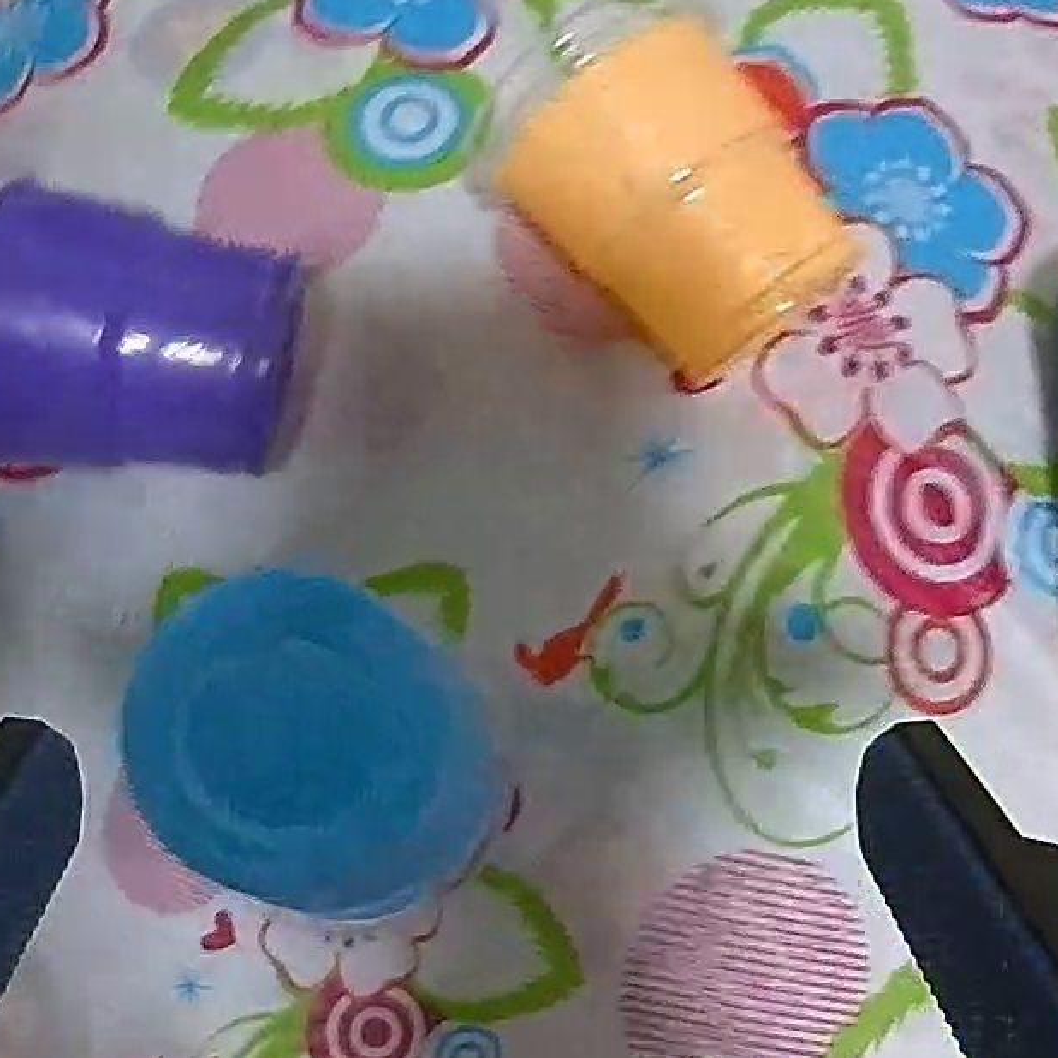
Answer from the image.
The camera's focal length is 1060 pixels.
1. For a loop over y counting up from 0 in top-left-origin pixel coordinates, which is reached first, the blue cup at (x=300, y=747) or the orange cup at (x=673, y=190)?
the orange cup
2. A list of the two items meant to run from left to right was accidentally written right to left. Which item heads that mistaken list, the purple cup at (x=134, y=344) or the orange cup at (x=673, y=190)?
the orange cup
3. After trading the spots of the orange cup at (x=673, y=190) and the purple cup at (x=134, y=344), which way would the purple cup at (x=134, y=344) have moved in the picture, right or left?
right
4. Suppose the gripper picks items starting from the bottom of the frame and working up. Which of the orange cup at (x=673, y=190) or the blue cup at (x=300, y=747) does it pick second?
the orange cup
